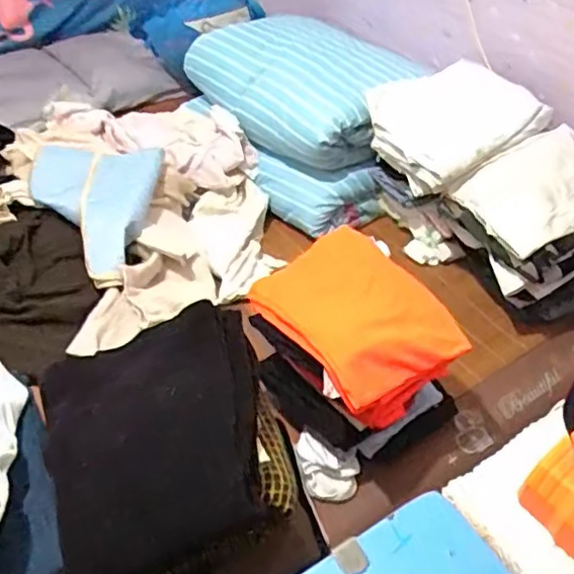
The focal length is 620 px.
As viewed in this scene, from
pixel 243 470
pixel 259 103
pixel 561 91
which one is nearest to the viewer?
pixel 243 470

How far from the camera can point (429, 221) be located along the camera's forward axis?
4.414 ft

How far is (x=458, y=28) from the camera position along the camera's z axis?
158.9 cm

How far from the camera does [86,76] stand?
1.945m

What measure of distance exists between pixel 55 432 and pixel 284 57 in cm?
109.7

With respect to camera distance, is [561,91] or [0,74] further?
[0,74]

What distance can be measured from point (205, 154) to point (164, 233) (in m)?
0.231

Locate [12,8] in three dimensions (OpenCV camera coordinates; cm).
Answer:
(-92.5, -94.2, 210.6)

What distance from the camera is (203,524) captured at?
24.45 inches

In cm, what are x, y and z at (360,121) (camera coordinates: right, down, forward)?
(16.2, -36.0, 133.4)

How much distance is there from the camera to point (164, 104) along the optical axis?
1.897 m

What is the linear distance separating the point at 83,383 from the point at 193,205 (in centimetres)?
80.9

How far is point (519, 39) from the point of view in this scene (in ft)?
4.445

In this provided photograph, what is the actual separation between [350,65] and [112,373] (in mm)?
1039

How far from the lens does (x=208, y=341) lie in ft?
2.414

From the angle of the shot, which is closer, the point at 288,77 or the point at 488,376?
the point at 488,376

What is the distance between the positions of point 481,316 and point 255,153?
671 mm

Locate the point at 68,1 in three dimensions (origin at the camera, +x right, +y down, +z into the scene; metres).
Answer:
(-0.738, -0.966, 2.095)

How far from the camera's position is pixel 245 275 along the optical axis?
138.6cm

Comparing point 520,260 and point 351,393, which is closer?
point 351,393

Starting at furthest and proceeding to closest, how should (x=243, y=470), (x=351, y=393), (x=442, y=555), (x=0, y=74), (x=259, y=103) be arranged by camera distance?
(x=0, y=74)
(x=259, y=103)
(x=351, y=393)
(x=243, y=470)
(x=442, y=555)

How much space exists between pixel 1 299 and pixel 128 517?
29.86 inches

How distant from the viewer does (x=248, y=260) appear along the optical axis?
1403 mm
